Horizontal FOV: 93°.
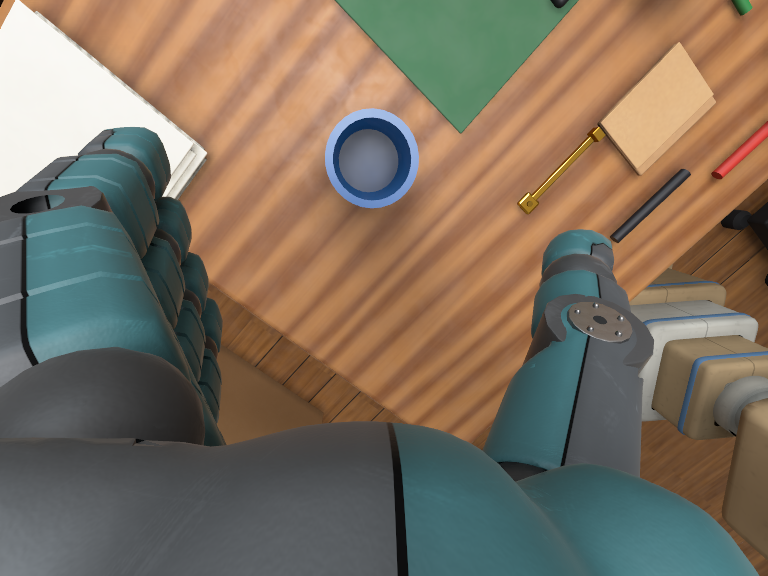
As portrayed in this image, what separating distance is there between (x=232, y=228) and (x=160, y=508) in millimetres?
528

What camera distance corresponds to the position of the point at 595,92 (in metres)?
0.487

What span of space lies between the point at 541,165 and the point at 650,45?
19.5 cm

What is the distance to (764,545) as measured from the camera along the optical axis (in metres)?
0.548

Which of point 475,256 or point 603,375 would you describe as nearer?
point 603,375

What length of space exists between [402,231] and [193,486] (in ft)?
1.668

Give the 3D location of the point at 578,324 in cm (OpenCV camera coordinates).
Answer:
(5.9, 1.1, 11.0)

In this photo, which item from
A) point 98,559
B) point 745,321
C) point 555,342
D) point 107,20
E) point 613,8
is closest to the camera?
point 98,559

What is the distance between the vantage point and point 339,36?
446 millimetres

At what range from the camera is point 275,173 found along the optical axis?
19.34 inches

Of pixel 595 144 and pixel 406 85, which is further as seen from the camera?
pixel 595 144

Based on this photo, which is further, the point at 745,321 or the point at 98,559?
the point at 745,321

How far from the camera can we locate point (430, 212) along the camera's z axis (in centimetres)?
52.3

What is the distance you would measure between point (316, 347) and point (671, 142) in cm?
59.6

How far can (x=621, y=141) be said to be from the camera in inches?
19.65

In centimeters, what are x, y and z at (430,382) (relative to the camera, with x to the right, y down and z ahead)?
(7.9, 16.1, 61.5)

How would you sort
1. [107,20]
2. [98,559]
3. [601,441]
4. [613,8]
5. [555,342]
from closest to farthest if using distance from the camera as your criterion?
[98,559]
[601,441]
[555,342]
[107,20]
[613,8]

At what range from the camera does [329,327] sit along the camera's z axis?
0.570 meters

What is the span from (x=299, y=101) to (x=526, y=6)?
0.997 ft

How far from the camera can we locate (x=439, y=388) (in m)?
0.621

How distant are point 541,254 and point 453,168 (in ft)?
0.629

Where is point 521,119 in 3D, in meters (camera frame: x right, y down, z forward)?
(0.187, -0.229, 0.491)

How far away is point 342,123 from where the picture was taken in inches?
14.02
